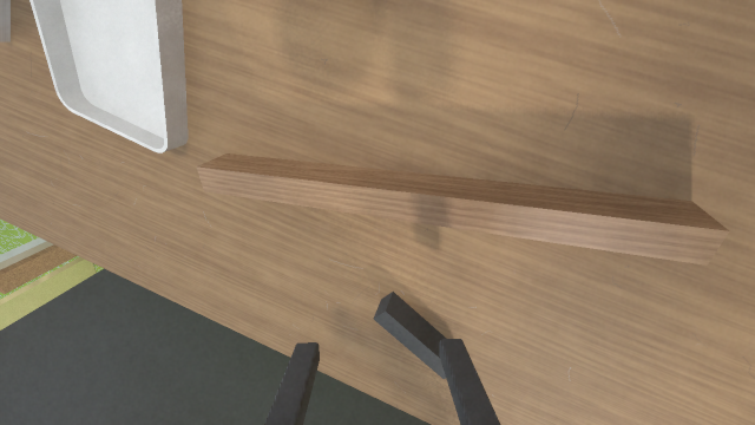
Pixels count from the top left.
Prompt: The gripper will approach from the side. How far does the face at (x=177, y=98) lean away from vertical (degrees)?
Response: 0

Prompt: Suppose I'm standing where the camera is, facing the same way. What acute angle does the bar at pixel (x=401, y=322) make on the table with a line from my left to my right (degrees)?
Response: 40

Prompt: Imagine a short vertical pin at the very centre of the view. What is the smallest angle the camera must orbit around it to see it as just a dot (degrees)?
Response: 34

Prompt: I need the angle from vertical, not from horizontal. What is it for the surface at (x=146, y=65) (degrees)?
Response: 90

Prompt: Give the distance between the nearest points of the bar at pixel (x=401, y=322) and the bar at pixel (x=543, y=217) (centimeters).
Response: 6.9

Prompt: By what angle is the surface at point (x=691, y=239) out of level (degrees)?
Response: 0

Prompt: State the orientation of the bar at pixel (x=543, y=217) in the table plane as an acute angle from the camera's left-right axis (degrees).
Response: 1

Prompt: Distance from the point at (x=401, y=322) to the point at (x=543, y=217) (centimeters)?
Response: 10.6

